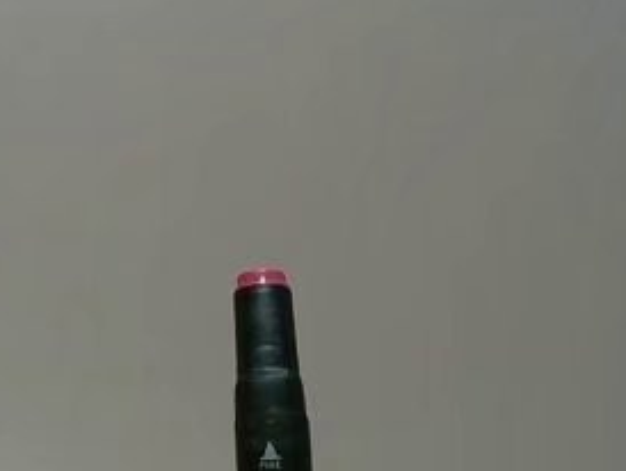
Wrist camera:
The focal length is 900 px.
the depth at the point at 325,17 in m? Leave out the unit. 0.414
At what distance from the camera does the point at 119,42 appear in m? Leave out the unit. 0.470
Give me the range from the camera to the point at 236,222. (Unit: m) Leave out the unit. 0.445
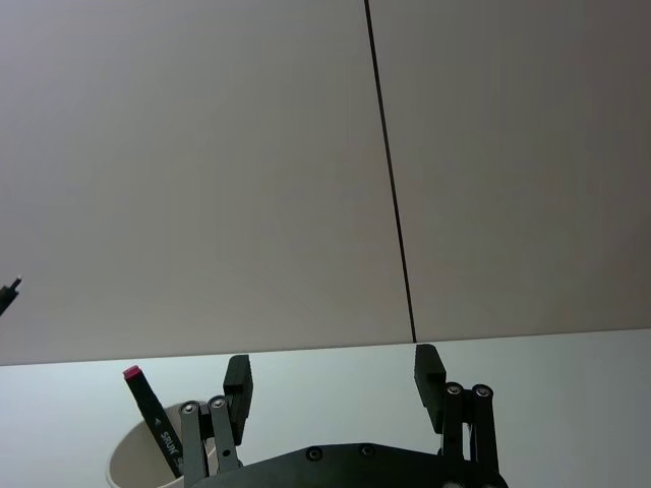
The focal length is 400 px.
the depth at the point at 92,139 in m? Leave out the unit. 0.521
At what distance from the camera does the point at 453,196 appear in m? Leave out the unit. 0.471
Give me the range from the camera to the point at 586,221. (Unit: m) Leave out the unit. 0.454
